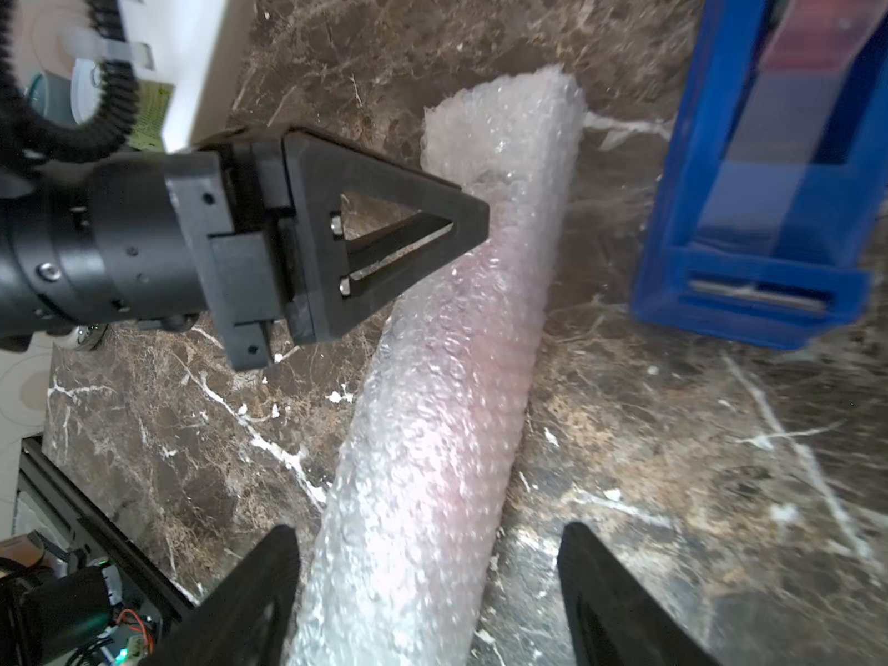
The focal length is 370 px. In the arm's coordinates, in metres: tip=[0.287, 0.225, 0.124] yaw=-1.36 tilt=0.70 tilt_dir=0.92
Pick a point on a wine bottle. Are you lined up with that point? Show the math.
Wine bottle: pixel (479, 300)
Where the gripper would land, going straight down: (538, 445)
Offset right in the picture ≈ -0.013 m
Offset up in the picture ≈ 0.066 m
Picture right, in the arm's axes = (cos(yaw), sin(yaw)) = (cos(-1.36), sin(-1.36)) = (0.209, -0.978)
Picture up, in the arm's axes = (-sin(yaw), cos(yaw)) = (0.978, 0.209)
Move = offset right × picture right + offset up × picture up = -0.013 × (0.209, -0.978) + 0.066 × (0.978, 0.209) = (0.062, 0.027) m
Target = tip + move = (0.287, 0.225) + (0.062, 0.027) = (0.349, 0.252) m
Distance to move = √(0.062² + 0.027²) = 0.068 m
Lined up (within 0.02 m)? 0.068 ≥ 0.02, so no
